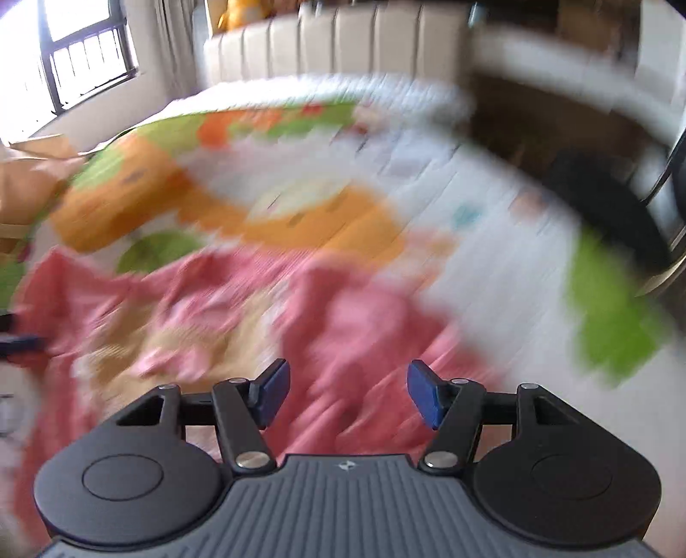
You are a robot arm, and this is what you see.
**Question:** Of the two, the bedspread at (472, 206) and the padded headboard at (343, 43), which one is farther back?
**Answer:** The padded headboard.

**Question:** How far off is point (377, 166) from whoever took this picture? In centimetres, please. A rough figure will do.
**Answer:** 51 centimeters.

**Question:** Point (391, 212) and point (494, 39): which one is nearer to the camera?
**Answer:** Point (391, 212).

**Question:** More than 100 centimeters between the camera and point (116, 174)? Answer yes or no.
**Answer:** No.

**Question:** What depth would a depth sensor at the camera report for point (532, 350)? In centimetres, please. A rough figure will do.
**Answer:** 26 centimeters.

